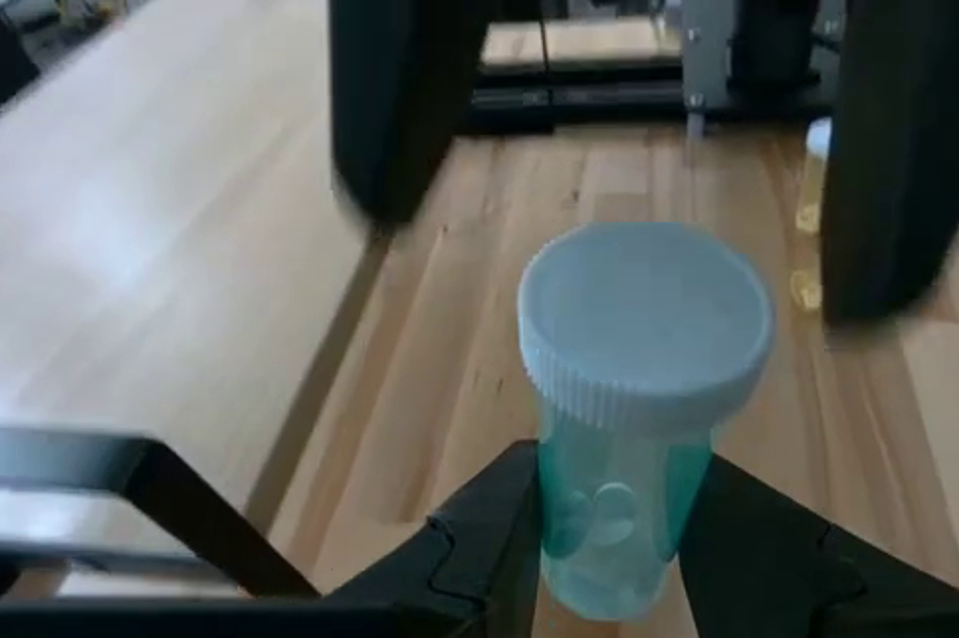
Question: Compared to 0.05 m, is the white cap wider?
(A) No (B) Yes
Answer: A

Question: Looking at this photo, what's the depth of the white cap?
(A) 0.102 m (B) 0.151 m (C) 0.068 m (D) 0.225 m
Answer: C

